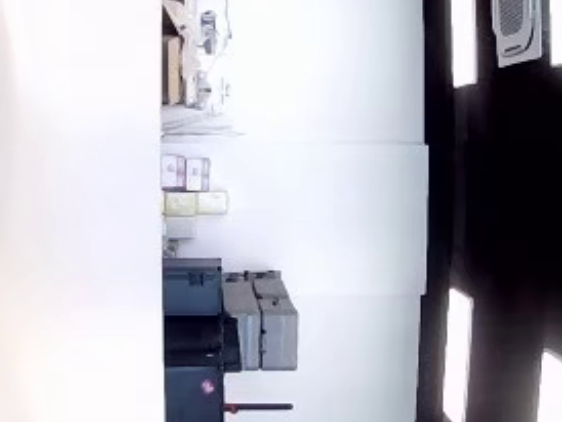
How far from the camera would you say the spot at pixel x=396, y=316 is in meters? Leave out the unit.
3.52
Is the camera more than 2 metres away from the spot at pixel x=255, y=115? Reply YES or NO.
YES
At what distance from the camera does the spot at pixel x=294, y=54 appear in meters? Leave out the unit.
3.37
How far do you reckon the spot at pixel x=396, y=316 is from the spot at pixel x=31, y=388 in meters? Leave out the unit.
3.41
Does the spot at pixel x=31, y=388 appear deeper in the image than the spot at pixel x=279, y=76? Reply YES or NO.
NO
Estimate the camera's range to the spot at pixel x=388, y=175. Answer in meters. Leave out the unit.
3.48
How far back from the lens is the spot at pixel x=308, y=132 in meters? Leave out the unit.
3.43
